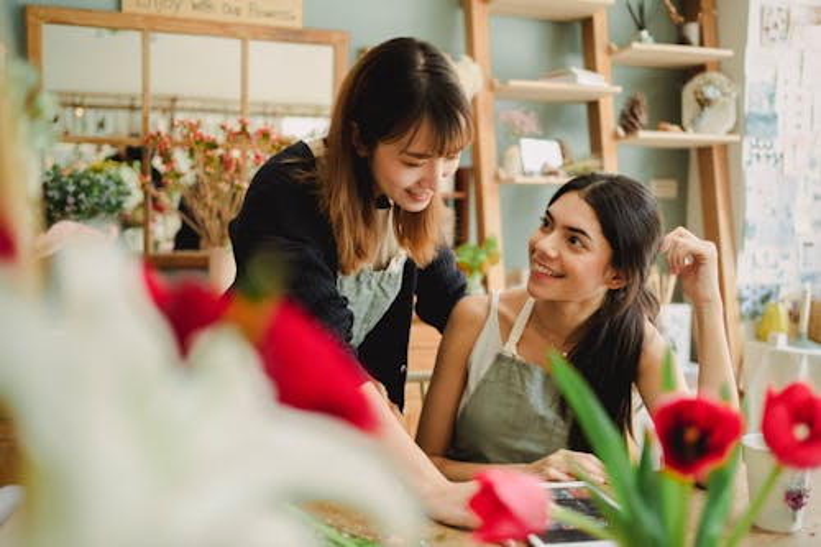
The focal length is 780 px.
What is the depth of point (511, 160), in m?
3.537
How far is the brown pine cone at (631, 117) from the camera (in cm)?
370.9
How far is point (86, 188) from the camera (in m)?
2.543
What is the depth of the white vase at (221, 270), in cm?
251.6
